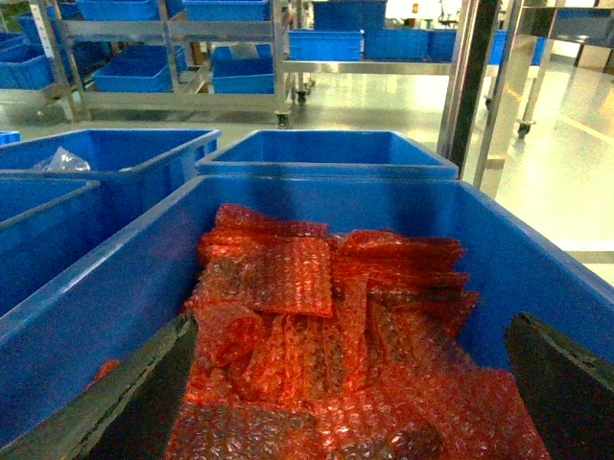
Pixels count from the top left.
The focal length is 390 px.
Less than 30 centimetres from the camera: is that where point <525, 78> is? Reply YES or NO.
NO
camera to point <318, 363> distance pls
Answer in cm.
roughly 30 centimetres
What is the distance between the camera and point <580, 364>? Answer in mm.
roughly 80 millimetres
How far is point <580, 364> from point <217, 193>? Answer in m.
roughly 0.47 metres
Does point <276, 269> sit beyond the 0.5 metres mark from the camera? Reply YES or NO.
NO
